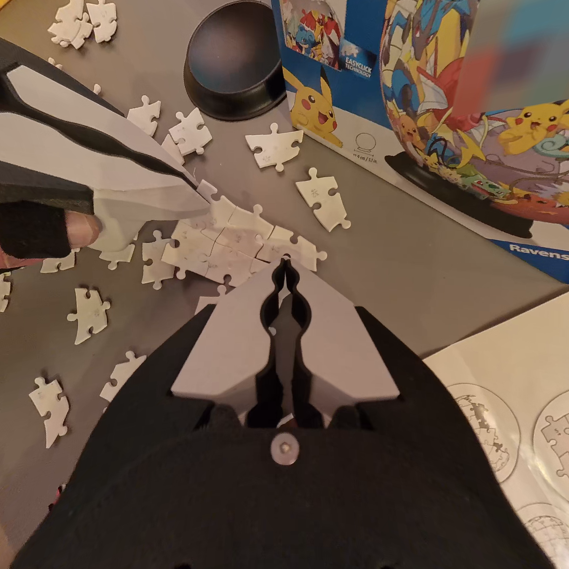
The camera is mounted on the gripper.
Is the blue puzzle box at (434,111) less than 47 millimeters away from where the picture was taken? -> No.
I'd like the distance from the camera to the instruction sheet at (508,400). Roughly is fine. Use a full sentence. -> The distance between the camera and the instruction sheet at (508,400) comes out to 130 millimeters.
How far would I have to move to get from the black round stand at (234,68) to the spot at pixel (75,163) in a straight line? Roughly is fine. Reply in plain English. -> Straight-line distance, the black round stand at (234,68) to the spot at pixel (75,163): 132 millimeters.
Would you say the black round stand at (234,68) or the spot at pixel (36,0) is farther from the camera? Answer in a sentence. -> Between the spot at pixel (36,0) and the black round stand at (234,68), the one that lies farther from the camera is the spot at pixel (36,0).
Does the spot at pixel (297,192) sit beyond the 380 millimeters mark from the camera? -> No.
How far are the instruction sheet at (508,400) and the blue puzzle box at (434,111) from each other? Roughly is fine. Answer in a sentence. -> The segment joining the instruction sheet at (508,400) and the blue puzzle box at (434,111) has a length of 150 millimeters.
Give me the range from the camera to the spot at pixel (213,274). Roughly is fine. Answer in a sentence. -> The depth at the spot at pixel (213,274) is 164 millimeters.
